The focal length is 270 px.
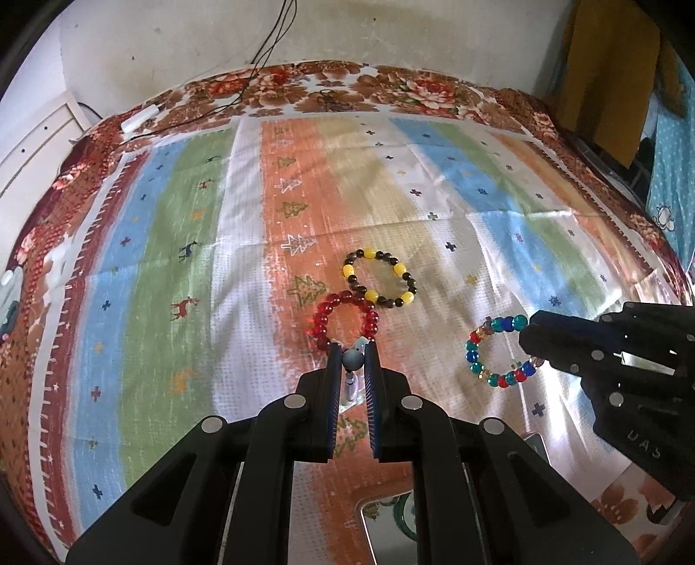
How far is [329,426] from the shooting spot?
0.07 meters

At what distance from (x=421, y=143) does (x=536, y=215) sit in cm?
28.7

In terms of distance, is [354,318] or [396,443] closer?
[396,443]

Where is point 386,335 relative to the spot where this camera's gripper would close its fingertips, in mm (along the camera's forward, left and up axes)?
(127, -34, -12)

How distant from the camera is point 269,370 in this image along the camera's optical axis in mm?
224

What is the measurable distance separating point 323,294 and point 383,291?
0.210 feet

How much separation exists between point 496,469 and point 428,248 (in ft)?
0.99

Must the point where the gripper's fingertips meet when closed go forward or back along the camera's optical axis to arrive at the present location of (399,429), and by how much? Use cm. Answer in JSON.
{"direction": "back", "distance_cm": 6.1}

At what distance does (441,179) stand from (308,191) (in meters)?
0.23

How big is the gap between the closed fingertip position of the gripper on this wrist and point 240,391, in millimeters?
137

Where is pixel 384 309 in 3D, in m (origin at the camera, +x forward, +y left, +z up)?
(0.276, -0.033, -0.023)

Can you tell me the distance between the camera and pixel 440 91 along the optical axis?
2.307 ft

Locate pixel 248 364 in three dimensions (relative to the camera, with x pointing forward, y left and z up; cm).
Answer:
(22.4, 9.4, -7.1)

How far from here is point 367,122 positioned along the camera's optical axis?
0.55 m

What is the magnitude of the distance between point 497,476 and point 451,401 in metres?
0.20

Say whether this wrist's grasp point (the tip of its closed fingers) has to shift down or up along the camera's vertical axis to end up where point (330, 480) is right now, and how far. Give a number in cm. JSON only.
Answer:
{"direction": "down", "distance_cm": 12.1}

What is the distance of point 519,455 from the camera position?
0.05 meters

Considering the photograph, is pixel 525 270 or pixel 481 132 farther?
pixel 481 132

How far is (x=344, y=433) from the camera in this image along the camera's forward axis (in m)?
0.20

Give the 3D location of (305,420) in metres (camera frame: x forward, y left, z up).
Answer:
(0.073, 0.014, -0.040)

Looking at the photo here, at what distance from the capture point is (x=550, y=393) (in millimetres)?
216

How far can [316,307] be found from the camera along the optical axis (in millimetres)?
269

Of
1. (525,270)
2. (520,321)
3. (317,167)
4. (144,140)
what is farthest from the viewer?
(144,140)

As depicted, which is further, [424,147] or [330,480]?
[424,147]

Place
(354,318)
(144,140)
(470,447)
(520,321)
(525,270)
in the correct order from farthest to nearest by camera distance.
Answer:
(144,140)
(525,270)
(354,318)
(520,321)
(470,447)

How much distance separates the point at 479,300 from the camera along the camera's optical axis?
289mm

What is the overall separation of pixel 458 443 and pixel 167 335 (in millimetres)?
277
